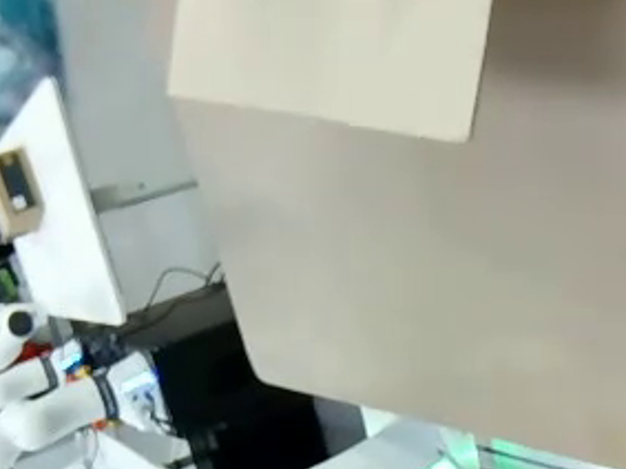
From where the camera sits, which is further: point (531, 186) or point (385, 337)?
point (385, 337)

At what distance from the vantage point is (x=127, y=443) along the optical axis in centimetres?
210.6

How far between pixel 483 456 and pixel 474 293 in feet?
1.03

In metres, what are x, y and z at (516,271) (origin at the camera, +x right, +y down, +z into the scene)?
(0.146, 0.024, 0.568)

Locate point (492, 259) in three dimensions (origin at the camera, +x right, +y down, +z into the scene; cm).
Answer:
(13.2, 1.7, 58.7)

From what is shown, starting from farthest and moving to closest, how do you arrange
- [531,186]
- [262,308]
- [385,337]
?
[262,308]
[385,337]
[531,186]

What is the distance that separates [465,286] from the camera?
2.039ft

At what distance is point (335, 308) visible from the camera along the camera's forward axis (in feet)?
2.65

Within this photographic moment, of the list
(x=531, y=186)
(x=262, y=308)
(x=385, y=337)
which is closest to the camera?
(x=531, y=186)

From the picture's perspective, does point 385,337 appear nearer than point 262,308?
Yes

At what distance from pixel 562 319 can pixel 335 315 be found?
1.026 ft

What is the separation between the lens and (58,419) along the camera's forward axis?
173.2 cm

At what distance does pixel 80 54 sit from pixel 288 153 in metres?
2.84

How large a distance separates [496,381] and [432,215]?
141 mm

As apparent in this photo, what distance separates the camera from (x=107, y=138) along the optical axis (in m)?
3.38

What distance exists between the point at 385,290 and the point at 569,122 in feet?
0.92

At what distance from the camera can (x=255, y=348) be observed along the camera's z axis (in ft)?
3.32

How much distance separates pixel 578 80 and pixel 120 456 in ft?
6.33

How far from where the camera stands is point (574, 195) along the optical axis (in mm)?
502

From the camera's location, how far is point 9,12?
3.35 metres

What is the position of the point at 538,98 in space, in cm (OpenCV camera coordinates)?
(14.5, -9.1, 50.6)

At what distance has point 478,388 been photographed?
639mm
